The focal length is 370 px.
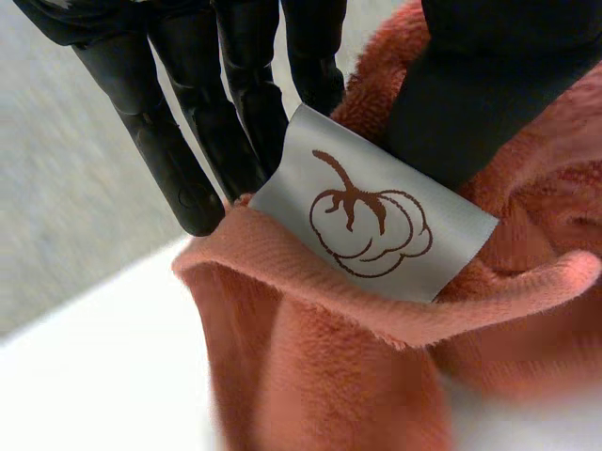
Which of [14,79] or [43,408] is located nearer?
[43,408]

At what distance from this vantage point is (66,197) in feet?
1.725

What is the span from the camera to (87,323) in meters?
0.424

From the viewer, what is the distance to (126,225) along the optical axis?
570 mm

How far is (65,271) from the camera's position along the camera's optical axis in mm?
535

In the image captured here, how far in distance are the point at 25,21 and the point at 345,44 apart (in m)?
0.526

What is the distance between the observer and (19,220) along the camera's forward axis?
1.643ft

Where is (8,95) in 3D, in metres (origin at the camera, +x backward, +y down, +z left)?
(-0.481, -0.175, 0.385)

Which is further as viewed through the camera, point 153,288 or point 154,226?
point 154,226

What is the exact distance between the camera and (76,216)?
1.755 feet

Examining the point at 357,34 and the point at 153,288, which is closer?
the point at 153,288

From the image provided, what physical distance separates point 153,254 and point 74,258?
0.361ft

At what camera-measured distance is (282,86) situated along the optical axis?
0.676 m

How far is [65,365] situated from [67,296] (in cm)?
23.2

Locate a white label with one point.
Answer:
(372, 220)

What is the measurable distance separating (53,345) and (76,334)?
0.099ft

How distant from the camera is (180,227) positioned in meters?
0.612

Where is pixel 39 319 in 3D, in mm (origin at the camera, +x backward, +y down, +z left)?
(-524, 131, 375)
